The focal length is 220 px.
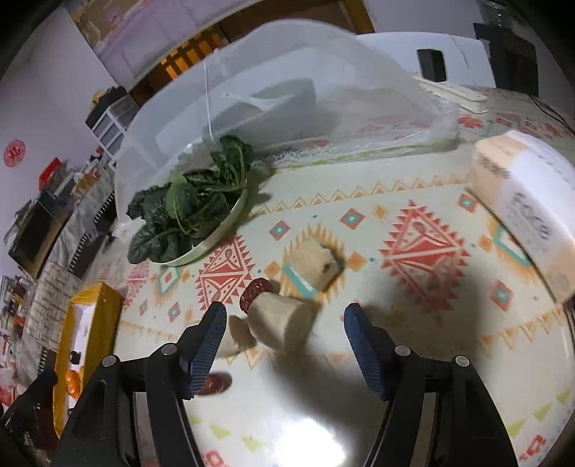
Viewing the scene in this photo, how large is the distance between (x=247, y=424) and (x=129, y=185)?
498mm

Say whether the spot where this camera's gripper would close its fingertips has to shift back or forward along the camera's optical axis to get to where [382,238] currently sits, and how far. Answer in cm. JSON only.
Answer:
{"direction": "forward", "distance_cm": 3.2}

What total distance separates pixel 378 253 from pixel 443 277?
0.178 feet

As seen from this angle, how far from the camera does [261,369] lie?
0.14 metres

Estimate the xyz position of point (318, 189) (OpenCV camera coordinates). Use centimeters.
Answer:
(3.6, -6.2, 22.4)

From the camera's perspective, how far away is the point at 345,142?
22.6cm

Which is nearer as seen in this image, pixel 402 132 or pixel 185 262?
pixel 402 132

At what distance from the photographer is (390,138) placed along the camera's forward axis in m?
0.20

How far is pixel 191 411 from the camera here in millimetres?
135

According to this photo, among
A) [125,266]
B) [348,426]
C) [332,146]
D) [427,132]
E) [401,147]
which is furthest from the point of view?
[125,266]

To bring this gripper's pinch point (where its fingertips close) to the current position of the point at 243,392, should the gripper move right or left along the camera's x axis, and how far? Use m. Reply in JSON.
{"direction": "left", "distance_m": 0.031}

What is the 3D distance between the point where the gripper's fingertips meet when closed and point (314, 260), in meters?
0.04

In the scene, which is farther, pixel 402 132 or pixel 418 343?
pixel 402 132

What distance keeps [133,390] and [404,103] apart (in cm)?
30.0

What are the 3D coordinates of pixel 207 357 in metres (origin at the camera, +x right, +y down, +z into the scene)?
(-0.033, 0.048, 0.084)

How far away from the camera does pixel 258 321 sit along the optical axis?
12.9cm

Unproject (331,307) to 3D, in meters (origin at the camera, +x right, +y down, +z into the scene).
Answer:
(0.033, 0.042, 0.148)

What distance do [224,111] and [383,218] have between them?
0.965 ft

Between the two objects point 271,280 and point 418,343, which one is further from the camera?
point 271,280

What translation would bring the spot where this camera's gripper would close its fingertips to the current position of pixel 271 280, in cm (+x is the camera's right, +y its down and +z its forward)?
(-1.1, -1.0, 5.3)

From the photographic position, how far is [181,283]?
228 millimetres

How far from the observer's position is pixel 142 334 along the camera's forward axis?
209mm

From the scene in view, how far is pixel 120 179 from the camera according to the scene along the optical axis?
38.2cm

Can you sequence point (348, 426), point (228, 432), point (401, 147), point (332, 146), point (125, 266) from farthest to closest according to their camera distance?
point (125, 266) → point (332, 146) → point (401, 147) → point (228, 432) → point (348, 426)

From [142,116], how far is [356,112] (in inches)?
16.10

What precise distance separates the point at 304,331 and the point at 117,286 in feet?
1.13

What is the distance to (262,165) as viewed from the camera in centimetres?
27.9
